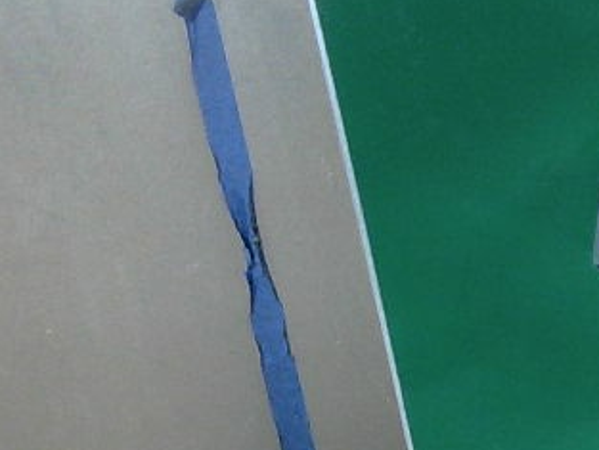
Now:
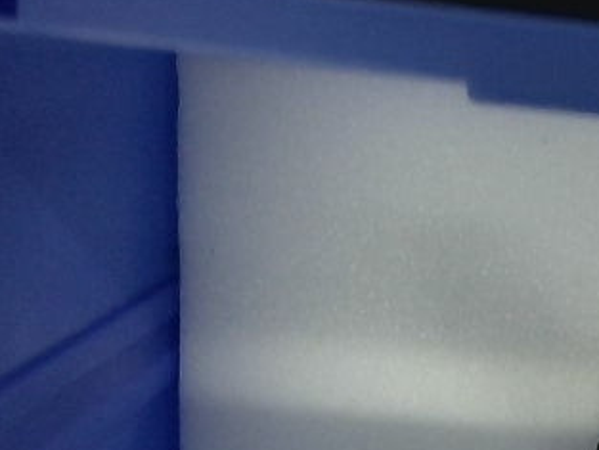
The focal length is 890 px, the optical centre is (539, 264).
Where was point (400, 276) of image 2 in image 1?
out of view
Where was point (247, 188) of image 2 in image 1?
out of view
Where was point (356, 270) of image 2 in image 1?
out of view
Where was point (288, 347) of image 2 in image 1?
out of view
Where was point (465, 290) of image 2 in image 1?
out of view
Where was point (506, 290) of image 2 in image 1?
out of view
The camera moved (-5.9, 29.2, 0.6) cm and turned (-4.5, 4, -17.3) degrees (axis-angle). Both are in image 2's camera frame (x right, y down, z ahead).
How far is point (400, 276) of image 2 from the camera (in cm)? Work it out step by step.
In image 1: out of view, so can't triangulate
Depth ~ 27.6 cm
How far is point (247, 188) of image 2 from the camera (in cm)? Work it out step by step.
In image 1: out of view, so can't triangulate
Depth ~ 27.1 cm
